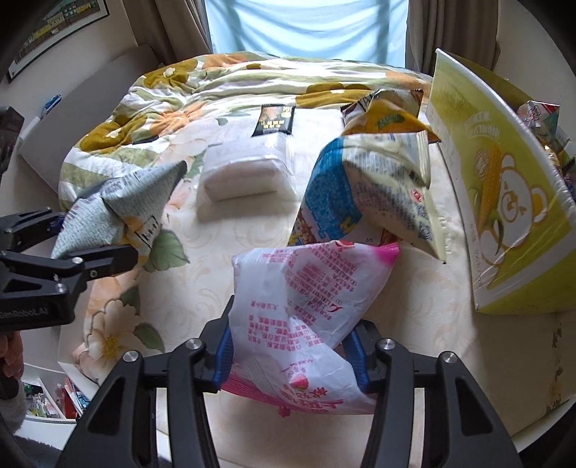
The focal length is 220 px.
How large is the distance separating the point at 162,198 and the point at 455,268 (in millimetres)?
238

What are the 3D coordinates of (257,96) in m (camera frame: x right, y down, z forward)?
(-0.115, -0.562, 0.690)

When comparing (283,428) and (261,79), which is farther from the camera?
(261,79)

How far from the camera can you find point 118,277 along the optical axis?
0.619ft

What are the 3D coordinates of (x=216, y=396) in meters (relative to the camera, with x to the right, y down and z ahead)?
(-0.054, 0.114, 0.131)

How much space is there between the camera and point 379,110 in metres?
0.165

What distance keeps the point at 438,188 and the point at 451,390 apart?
0.209 m

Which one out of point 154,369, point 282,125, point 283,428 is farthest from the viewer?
point 282,125

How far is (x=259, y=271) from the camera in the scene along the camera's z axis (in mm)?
87

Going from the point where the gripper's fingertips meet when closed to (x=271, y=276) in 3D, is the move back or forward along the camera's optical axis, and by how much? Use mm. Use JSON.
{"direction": "back", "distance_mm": 45}

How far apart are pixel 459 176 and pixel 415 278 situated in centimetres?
12.4

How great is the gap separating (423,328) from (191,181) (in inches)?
10.89

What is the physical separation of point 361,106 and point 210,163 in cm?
18.5

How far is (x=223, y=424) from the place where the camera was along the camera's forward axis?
118 millimetres

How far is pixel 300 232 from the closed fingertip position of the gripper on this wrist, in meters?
0.049

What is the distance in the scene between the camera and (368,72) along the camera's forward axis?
0.671 meters

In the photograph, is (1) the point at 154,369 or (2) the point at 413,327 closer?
(1) the point at 154,369

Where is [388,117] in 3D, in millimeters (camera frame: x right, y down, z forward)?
(93, -117, 163)

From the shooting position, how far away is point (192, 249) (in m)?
0.193

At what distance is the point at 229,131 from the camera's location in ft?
0.905

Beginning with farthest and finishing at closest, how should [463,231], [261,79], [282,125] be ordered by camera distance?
1. [261,79]
2. [282,125]
3. [463,231]

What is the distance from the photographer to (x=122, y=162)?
1.915 feet

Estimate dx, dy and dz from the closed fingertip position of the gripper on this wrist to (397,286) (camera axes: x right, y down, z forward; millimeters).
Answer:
(83, -5, 25)

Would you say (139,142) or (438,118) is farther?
(139,142)

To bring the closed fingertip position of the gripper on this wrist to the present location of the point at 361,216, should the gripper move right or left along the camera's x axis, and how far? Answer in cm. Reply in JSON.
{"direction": "right", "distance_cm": 4.5}

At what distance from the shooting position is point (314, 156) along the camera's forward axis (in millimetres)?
230

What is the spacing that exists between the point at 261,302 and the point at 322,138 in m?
0.227
